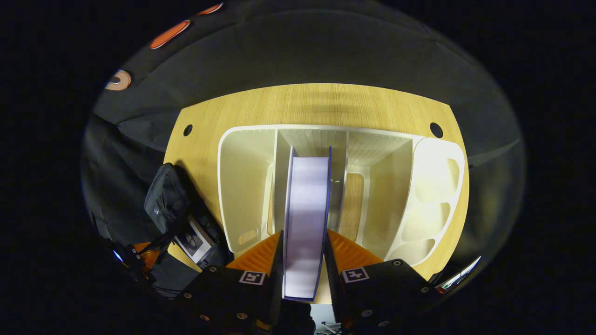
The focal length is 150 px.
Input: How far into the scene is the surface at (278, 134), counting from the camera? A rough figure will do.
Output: 18 cm
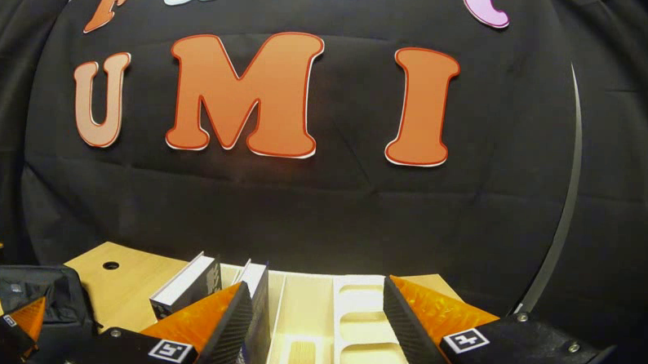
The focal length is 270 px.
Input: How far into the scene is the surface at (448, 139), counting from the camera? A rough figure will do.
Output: 54 cm
